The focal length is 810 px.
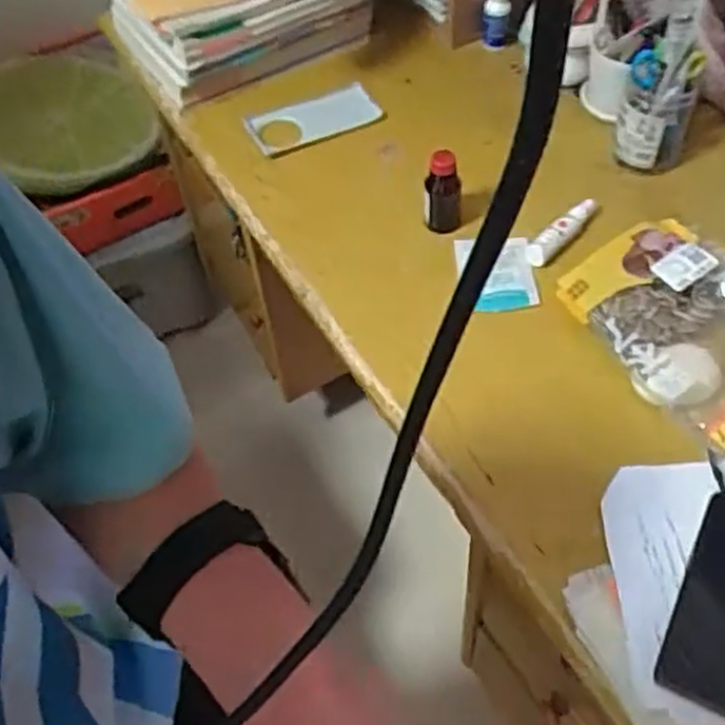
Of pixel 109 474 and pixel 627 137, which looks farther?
pixel 627 137

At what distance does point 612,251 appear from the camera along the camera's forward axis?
828 millimetres

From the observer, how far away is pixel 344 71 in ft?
3.806

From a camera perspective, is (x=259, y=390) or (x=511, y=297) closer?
(x=511, y=297)

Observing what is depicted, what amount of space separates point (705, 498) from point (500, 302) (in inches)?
11.70

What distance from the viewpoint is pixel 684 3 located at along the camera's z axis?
0.838m

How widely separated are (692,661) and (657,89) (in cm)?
61.5

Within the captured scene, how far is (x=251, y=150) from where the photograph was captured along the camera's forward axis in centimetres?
105.6

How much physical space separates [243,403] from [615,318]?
1.132 metres

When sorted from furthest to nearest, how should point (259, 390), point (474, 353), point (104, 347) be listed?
point (259, 390)
point (474, 353)
point (104, 347)

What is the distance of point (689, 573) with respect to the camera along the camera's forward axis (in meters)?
0.642

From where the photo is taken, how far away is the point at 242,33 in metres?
1.097

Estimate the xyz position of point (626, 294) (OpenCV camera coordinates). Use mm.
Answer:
(276, -71, 824)

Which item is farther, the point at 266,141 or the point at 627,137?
the point at 266,141

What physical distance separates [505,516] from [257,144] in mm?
592

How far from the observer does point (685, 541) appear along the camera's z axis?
2.170 feet

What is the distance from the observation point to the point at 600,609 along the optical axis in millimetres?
665

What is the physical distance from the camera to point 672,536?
66.8 cm

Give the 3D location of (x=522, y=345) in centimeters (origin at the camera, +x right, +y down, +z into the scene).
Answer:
(16.8, -1.9, 83.9)

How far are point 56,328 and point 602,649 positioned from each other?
0.491m

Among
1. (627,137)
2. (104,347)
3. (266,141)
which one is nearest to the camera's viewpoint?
(104,347)

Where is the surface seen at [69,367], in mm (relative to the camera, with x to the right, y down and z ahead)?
(-130, 2, 373)

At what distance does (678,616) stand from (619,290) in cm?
33.1
